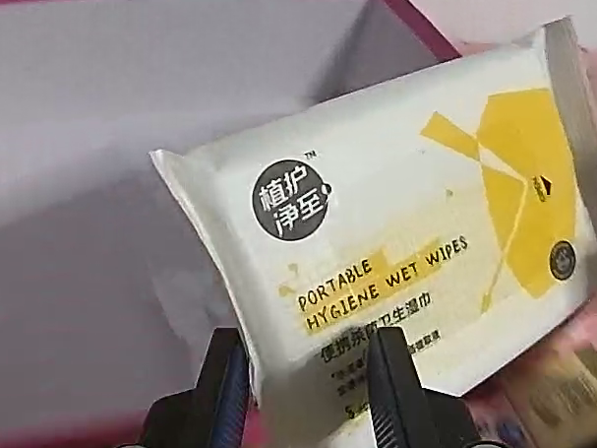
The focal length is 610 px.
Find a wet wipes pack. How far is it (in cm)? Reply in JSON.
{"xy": [435, 202], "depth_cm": 13.6}
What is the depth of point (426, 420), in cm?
8.9
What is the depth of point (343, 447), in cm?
12.3
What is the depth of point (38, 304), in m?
0.273
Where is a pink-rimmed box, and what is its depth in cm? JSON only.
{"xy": [30, 290], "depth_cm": 27.6}
